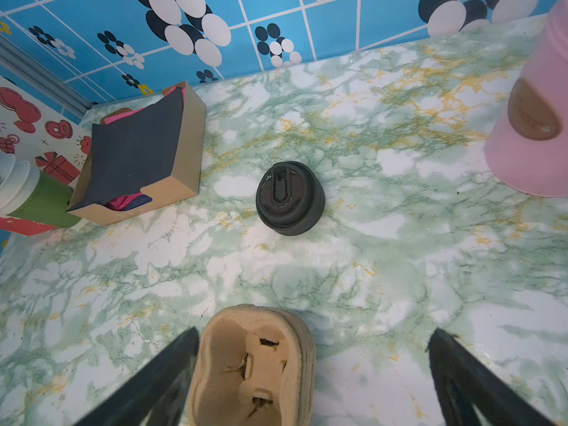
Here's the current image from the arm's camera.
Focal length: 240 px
Operator: how far away is pixel (340, 390) from the camera in this shot
[inches] Roughly is fine. Answer in JSON.
Robot: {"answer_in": 9}
Operator: Please compare pixel (229, 151) and pixel (287, 241) and say which is nearer to the camera. Answer in JSON.
Robot: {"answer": "pixel (287, 241)"}
Operator: Estimate depth: pixel (263, 259). [inches] Roughly is fine. Answer in JSON.
Robot: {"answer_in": 13}
Operator: How far from pixel (287, 241) is pixel (275, 47) (inches)? Roughly is fine. Answer in JSON.
Robot: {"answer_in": 15}
Operator: I want to know how far pixel (530, 349) is from pixel (263, 259). [inches] Roughly is fine. Answer in JSON.
Robot: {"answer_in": 11}
Operator: Which of pixel (275, 47) or pixel (530, 349) is the shorter distance from the camera? Answer in JSON.
Robot: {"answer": "pixel (530, 349)"}
Operator: So how far away from us is pixel (170, 296) in this picture (inches)? Roughly is fine. Answer in JSON.
Robot: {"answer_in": 14}
